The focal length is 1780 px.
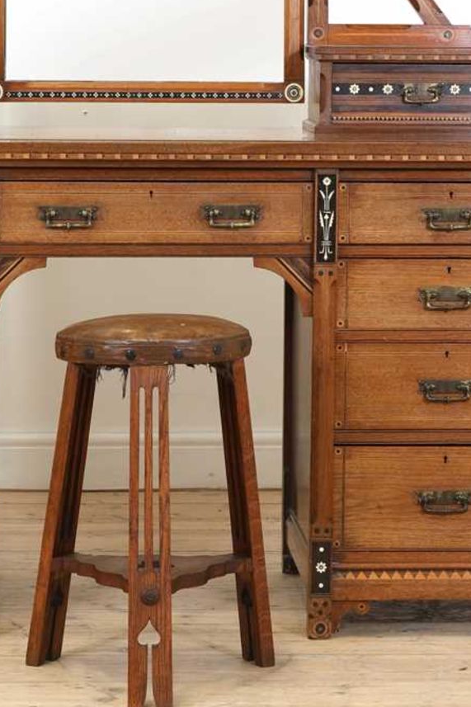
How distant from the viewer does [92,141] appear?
3.13 meters

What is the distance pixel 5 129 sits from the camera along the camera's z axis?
12.9ft

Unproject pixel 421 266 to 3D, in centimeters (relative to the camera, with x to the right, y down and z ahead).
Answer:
(34, -16, 325)

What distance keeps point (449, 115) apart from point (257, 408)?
1.17m

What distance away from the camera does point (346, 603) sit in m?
3.31

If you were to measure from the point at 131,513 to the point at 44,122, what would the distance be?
1.57 meters

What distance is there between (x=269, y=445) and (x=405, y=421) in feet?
3.97

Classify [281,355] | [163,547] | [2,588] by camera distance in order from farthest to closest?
[281,355], [2,588], [163,547]

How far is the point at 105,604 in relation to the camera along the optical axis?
11.6ft

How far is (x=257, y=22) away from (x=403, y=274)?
119cm

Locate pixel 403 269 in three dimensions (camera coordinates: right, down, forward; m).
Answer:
(0.30, -0.15, 3.25)

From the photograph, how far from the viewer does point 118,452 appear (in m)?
4.41

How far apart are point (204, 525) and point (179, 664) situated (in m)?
0.95

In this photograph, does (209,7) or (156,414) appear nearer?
(156,414)

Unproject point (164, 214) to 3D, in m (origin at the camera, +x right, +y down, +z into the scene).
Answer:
(-0.13, -0.25, 3.18)

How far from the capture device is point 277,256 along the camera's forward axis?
3227 millimetres

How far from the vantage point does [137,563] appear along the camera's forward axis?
2.93m

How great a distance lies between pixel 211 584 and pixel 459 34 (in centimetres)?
122

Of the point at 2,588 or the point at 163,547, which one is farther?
the point at 2,588

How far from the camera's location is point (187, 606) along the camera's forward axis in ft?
11.5

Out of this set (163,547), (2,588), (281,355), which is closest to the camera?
(163,547)

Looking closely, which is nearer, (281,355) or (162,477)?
(162,477)

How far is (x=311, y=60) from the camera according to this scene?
3.68 m
